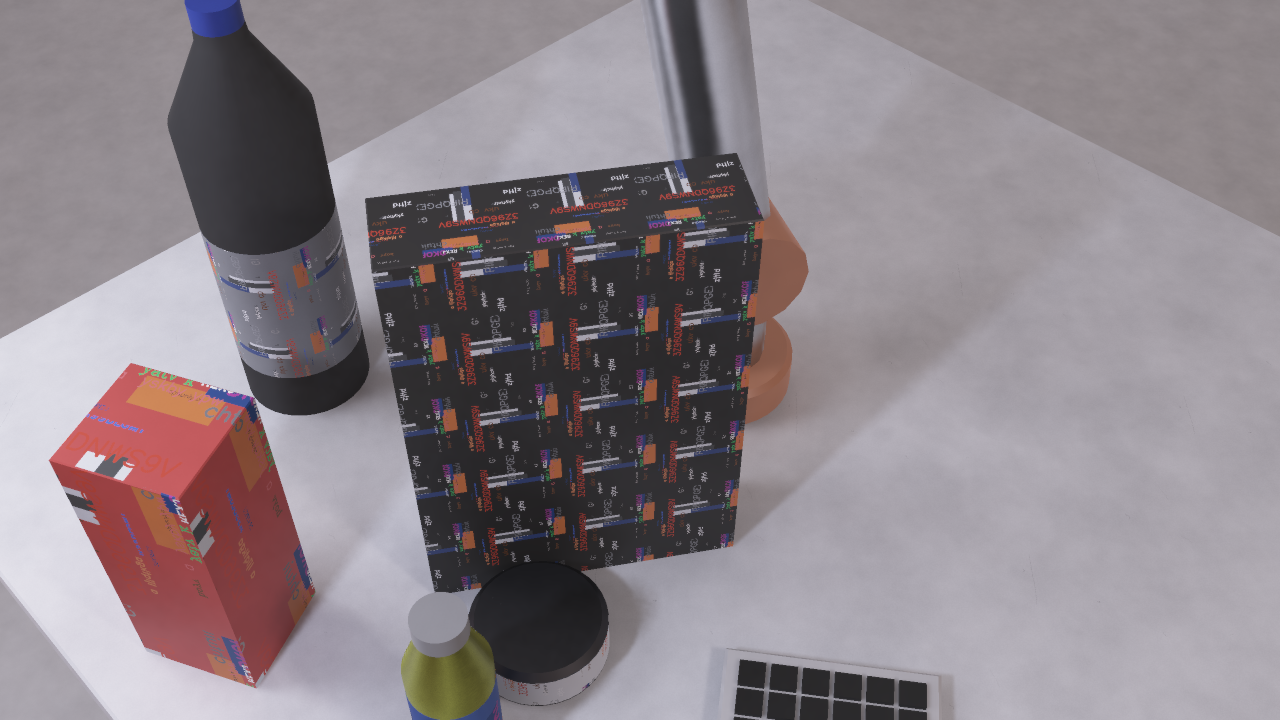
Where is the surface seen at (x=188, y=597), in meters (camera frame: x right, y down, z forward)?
(-0.252, 0.133, 0.734)

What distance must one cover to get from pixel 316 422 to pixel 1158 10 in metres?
2.398

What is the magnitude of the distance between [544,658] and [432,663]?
120mm

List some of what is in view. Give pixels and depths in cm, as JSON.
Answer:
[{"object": "box", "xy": [189, 521], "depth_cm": 67.1}]

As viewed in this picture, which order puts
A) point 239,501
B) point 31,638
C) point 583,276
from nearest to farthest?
point 583,276 → point 239,501 → point 31,638

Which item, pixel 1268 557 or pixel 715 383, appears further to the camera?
pixel 1268 557

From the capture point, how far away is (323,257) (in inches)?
33.80

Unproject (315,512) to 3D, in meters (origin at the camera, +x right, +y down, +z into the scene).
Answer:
(-0.218, 0.103, 0.884)

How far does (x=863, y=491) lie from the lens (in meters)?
0.898

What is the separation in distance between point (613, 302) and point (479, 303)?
0.070 metres

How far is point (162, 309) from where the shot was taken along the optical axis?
1.016m

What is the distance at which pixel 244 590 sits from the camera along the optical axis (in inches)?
29.38

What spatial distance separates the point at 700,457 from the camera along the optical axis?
790mm

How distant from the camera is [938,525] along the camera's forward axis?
878mm

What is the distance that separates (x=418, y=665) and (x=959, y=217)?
634mm

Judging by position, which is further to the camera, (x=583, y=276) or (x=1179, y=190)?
(x=1179, y=190)

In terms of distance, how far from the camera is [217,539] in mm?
703

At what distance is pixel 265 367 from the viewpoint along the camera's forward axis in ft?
2.982
